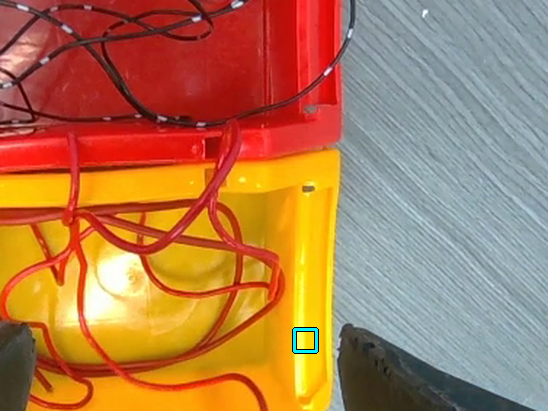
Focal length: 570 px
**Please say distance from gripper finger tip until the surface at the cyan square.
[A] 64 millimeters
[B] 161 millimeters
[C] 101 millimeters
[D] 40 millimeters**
[C]

